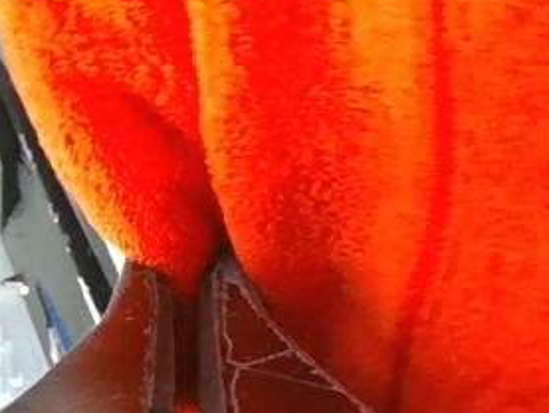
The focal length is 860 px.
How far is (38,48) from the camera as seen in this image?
0.118 meters

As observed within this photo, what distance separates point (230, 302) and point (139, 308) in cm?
1.2

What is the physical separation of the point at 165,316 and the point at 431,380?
0.040m

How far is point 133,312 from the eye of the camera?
109mm

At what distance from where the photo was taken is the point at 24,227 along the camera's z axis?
37.9cm

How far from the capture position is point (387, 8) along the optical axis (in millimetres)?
101

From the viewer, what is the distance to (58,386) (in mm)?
85

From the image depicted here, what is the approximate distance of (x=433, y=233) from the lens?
11.2 centimetres

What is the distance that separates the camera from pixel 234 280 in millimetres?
121

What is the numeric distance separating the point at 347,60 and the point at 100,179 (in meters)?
0.042

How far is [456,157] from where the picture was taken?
105 millimetres

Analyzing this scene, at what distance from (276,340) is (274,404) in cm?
1.9

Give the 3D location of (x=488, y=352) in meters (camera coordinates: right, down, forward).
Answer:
(0.028, 0.019, 0.116)

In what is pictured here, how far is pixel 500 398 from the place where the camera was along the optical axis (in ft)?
0.385

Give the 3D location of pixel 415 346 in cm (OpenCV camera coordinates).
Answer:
(1.9, 1.9, 12.2)

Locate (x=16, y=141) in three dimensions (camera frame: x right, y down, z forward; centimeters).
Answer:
(-11.2, -2.8, 36.3)
